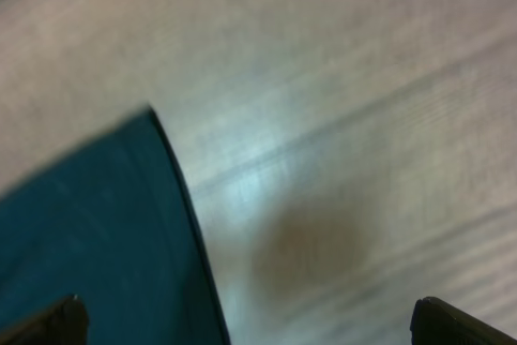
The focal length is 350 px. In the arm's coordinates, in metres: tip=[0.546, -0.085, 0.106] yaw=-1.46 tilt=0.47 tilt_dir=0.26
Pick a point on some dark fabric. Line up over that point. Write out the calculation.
Dark fabric: at (91, 235)
Spot straight below the gripper: (263, 253)
Error right in the picture ≈ -0.107 m
Error up in the picture ≈ 0.009 m
Picture right, in the arm's axes = (cos(yaw), sin(yaw)) = (cos(-1.46), sin(-1.46)) = (0.111, -0.994)
Picture up, in the arm's axes = (-sin(yaw), cos(yaw)) = (0.994, 0.111)
Move = error right × picture right + error up × picture up = -0.107 × (0.111, -0.994) + 0.009 × (0.994, 0.111) = (-0.003, 0.107) m
Target = tip + move = (0.546, -0.085) + (-0.003, 0.107) = (0.543, 0.022) m
Distance to move = √((-0.003)² + 0.107²) = 0.107 m
Lined up before moving (within 0.02 m)? 0.107 ≥ 0.02, so no
